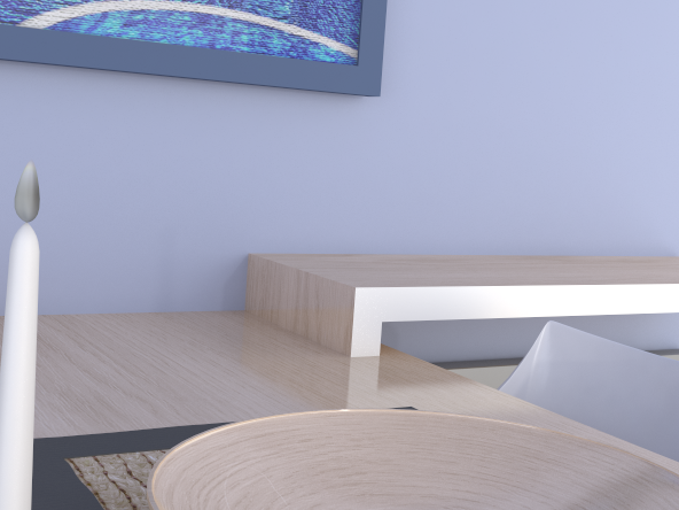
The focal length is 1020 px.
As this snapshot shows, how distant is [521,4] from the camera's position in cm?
243

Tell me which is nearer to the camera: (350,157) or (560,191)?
(350,157)

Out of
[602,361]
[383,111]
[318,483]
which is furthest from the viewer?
[383,111]

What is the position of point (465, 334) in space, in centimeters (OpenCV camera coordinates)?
(30, 19, 247)

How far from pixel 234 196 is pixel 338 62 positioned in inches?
14.1

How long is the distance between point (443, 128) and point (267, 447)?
146 cm

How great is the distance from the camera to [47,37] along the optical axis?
1840 millimetres

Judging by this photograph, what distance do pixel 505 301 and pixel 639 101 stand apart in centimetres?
100

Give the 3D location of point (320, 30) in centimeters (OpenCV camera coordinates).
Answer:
(-4, -47, 210)

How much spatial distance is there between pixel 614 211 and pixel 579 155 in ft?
0.64

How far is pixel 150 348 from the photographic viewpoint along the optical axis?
175 centimetres

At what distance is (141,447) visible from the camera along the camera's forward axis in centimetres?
120

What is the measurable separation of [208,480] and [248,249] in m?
1.26

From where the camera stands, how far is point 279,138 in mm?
2168

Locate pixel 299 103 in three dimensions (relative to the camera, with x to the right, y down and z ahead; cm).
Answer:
(-9, -33, 218)

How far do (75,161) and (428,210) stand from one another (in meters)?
0.83

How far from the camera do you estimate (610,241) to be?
8.75 ft

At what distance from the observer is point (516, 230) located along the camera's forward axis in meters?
2.51

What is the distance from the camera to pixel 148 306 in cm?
208

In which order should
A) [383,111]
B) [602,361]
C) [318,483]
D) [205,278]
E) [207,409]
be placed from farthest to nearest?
[383,111] → [205,278] → [602,361] → [207,409] → [318,483]

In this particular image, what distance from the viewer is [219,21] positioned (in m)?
2.00

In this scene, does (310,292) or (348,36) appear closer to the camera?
(310,292)

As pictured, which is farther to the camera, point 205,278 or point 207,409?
point 205,278
